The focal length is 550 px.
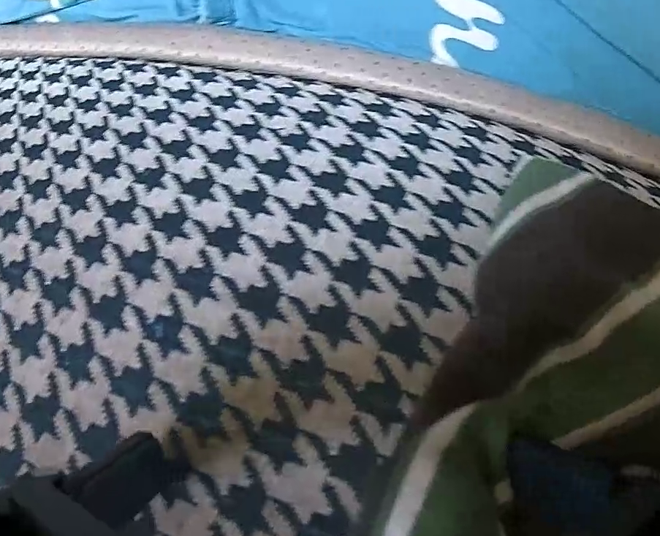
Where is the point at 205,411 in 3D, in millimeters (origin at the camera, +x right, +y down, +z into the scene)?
(-38, 43, 158)

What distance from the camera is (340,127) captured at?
0.829 ft

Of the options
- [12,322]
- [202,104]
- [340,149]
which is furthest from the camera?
[202,104]

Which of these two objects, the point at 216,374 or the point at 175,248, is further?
the point at 175,248

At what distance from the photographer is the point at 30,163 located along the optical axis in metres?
0.236

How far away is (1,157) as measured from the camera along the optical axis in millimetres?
240

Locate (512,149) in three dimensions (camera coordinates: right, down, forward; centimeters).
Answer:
(8.8, -5.8, 25.0)

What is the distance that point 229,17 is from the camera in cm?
30.9

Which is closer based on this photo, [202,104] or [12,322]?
[12,322]

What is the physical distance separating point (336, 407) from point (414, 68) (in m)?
0.203

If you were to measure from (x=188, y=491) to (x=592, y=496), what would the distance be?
0.348 ft

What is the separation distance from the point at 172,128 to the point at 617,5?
0.803 feet

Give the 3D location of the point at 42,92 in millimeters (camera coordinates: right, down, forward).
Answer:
(-172, -108, 284)

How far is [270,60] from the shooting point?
29.1 cm

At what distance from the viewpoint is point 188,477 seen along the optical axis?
0.472 feet

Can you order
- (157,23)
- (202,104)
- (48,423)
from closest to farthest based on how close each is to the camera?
(48,423) < (202,104) < (157,23)

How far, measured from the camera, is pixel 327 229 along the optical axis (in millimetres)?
207

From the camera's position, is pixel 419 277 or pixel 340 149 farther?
pixel 340 149

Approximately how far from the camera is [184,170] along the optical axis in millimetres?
230

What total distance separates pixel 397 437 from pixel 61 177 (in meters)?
0.186

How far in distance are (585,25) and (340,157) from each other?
162mm

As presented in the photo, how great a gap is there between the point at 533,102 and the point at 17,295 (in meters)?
0.266

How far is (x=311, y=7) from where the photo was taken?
0.294m
